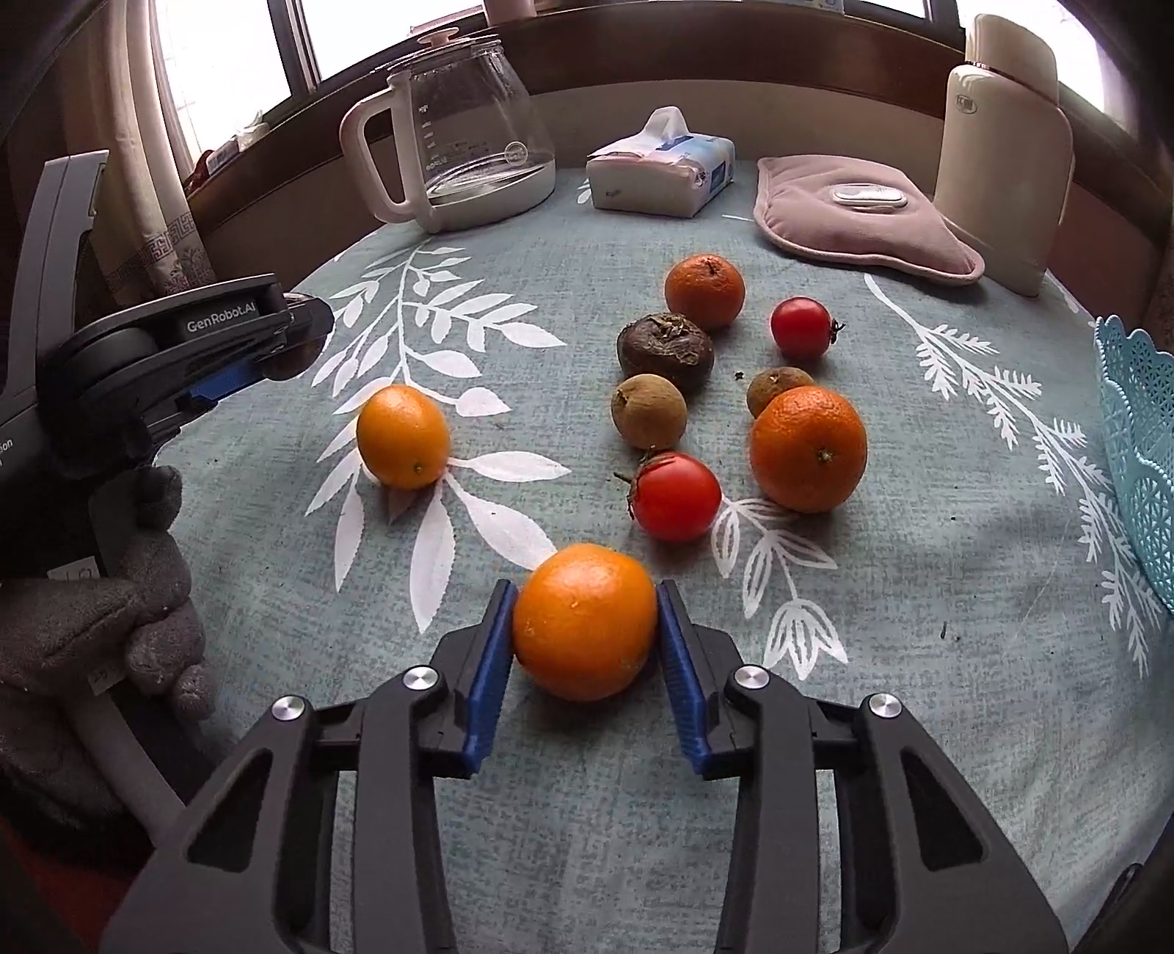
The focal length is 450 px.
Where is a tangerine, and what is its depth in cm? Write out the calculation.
Pixel: (585, 610)
Edge pixels: (517, 598), (651, 647)
Size in pixels = √((651 - 517)² + (647 - 598)²) = 143 px
Real size ≈ 3.5 cm
Distance = focal length · real size / size in pixels = 450 · 3.5 / 143 = 11.0 cm
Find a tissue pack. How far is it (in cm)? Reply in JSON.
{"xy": [666, 170], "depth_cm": 27.6}
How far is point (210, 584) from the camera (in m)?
0.155
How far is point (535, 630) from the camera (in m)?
0.102
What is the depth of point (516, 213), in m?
0.372
